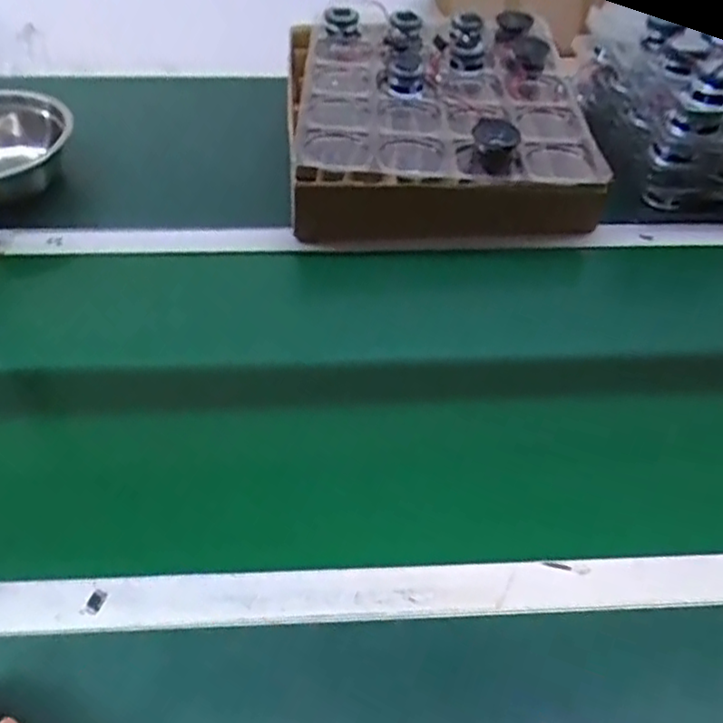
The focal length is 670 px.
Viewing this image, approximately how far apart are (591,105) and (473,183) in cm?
32.1

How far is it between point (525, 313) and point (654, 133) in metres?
0.264

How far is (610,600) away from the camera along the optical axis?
530mm

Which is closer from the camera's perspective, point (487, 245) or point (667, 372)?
point (667, 372)

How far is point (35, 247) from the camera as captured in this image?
2.595 ft

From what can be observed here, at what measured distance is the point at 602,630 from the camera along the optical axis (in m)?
0.518

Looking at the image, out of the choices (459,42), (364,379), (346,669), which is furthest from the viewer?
(459,42)

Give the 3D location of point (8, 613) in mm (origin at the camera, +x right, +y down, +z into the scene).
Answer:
(-272, 194, 515)

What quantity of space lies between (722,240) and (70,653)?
803 millimetres

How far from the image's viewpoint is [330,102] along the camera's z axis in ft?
2.699

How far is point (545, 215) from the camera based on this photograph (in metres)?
0.774

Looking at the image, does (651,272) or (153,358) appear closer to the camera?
(651,272)

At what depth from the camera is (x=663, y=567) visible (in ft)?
1.778

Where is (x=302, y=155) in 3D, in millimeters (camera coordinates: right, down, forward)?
(-68, -236, 771)

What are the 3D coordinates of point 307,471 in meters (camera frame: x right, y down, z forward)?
(-0.060, 0.122, 0.744)

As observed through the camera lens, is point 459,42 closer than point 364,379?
No

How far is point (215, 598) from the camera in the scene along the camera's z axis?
0.523 meters

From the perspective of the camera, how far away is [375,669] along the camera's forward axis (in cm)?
48.9

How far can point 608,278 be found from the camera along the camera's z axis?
2.812 feet

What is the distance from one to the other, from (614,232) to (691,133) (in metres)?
0.131

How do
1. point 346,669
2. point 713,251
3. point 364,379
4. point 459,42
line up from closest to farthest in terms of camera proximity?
point 346,669 < point 364,379 < point 713,251 < point 459,42

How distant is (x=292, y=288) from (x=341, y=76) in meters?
0.284

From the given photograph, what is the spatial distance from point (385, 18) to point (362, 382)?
1.926 feet
